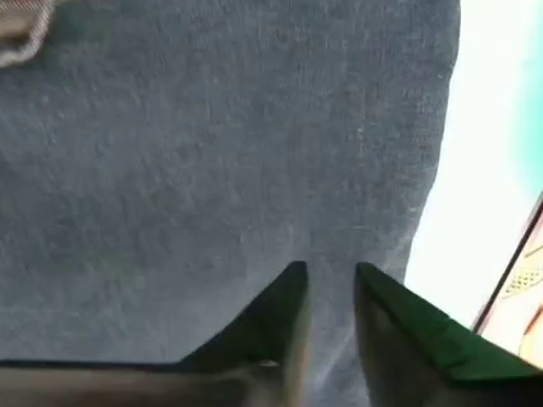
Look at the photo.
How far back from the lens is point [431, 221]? ~0.25m
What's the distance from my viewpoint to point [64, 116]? ~0.15m
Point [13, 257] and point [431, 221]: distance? ~0.22m
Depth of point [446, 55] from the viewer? ~0.19m
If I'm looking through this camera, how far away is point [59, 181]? ~0.15m
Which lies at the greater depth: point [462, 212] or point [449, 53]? point [462, 212]
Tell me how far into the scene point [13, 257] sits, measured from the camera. ~0.16m
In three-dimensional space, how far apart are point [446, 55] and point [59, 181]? ~0.17m
